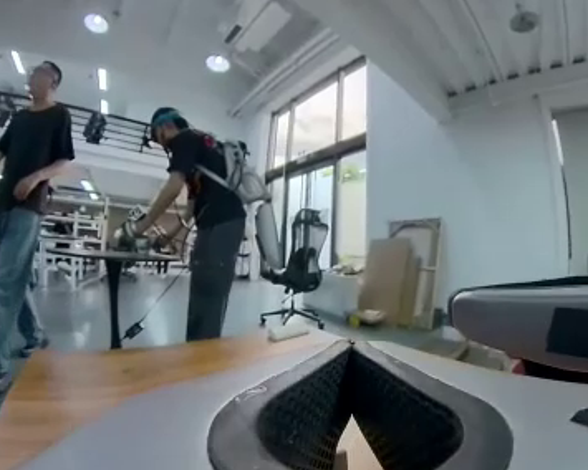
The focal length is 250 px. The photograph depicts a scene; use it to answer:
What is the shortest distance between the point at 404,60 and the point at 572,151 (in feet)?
6.22

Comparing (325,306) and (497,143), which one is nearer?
(497,143)

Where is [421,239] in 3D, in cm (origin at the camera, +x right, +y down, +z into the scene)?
(141.2, 5.9, 254.9)

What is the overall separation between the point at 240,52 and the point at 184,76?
173.1 centimetres

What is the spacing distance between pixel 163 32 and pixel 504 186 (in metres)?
6.53

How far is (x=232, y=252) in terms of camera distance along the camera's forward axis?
129.6 centimetres

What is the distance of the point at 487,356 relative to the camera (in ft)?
6.07

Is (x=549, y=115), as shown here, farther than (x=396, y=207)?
No

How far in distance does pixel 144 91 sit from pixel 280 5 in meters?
3.70

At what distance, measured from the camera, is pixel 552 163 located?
4.982ft

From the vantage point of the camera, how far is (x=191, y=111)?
585.6 cm

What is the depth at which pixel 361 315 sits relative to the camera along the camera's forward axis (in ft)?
8.22

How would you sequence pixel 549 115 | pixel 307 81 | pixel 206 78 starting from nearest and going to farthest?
pixel 549 115
pixel 307 81
pixel 206 78

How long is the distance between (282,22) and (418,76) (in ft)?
11.72

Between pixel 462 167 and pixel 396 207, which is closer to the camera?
pixel 462 167

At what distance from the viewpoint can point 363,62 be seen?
3.87 meters

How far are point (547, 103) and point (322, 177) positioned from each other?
11.821 feet

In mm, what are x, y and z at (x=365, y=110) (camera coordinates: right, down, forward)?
(1143, -2115, 3780)

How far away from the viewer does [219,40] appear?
446.0cm

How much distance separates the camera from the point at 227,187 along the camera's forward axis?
126.6 centimetres

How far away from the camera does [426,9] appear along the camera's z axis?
126.3 centimetres

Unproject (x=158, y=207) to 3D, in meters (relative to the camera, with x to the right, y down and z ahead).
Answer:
(-0.692, -0.130, 1.231)

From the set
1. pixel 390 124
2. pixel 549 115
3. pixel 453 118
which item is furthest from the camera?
pixel 390 124
